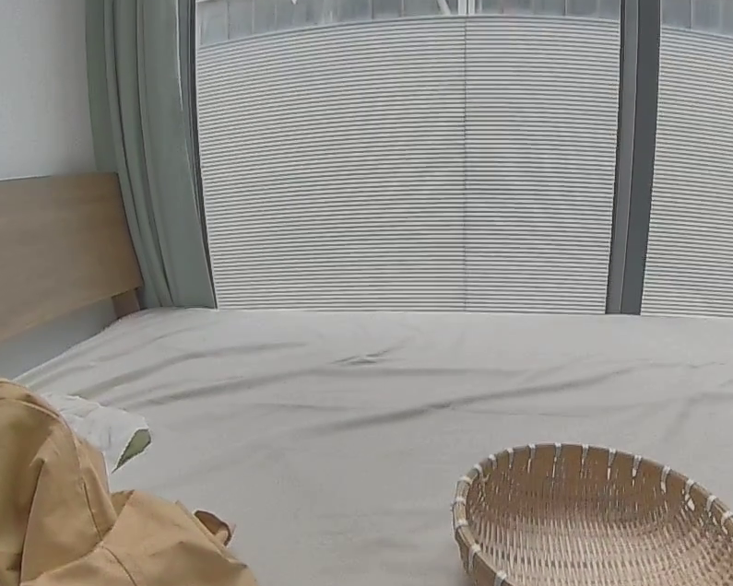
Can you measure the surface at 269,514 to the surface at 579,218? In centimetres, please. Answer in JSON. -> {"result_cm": 126}
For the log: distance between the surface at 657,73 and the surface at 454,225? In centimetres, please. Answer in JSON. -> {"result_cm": 75}
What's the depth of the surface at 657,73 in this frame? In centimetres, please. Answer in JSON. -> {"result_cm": 114}
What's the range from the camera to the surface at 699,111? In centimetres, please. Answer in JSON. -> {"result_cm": 114}
